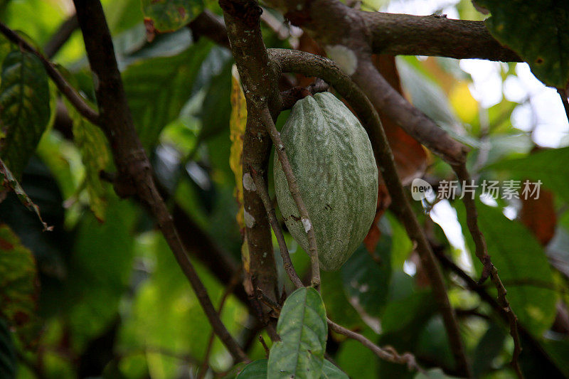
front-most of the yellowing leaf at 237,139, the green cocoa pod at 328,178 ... the green cocoa pod
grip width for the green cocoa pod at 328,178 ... 3.5 in
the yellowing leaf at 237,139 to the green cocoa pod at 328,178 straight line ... 6.2 in
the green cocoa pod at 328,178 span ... 6.1 in
